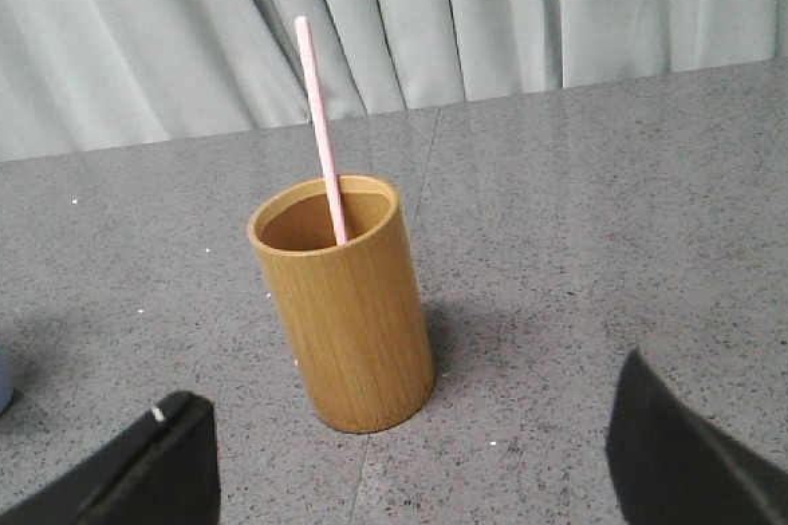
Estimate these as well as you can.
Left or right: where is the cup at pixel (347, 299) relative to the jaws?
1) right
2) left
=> 2
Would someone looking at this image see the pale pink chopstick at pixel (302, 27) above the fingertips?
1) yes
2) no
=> 1
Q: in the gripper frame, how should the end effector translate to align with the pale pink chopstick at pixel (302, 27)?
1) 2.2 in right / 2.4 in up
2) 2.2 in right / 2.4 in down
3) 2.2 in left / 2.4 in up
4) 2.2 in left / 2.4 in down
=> 3
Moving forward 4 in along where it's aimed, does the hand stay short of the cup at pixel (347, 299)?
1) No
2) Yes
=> 2
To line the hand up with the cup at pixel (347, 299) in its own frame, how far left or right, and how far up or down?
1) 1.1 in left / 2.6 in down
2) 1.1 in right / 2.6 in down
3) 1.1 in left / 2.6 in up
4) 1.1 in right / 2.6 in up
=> 1
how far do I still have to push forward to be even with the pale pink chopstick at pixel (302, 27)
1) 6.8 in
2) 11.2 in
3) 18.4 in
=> 2
